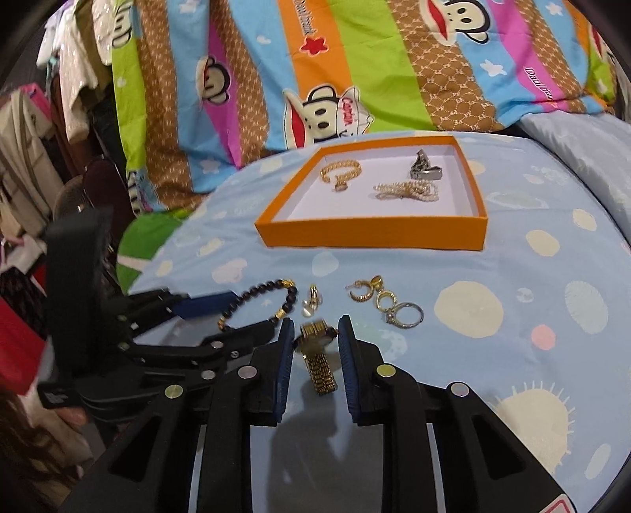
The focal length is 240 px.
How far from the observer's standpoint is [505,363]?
101 mm

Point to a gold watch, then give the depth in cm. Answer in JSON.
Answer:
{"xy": [318, 347], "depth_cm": 12.4}

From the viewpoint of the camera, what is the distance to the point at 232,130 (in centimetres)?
62.1

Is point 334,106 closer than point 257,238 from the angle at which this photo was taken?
No

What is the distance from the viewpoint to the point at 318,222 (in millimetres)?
203

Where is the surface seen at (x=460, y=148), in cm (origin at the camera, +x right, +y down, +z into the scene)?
(17.2, -14.1, 23.4)

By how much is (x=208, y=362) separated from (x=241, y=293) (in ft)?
0.322

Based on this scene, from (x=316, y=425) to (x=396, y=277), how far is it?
0.117m

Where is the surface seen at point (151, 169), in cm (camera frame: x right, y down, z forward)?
(-47.5, -27.5, 54.4)

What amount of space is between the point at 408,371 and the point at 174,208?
71.2 cm

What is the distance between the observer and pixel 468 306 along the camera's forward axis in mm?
137

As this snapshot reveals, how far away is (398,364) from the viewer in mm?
129

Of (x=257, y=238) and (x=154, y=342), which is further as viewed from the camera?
(x=257, y=238)

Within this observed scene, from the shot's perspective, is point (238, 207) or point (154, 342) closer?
point (154, 342)

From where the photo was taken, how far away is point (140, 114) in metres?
0.426

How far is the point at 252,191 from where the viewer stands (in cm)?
39.2

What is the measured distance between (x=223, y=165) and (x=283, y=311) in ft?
2.094

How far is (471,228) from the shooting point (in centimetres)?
15.2
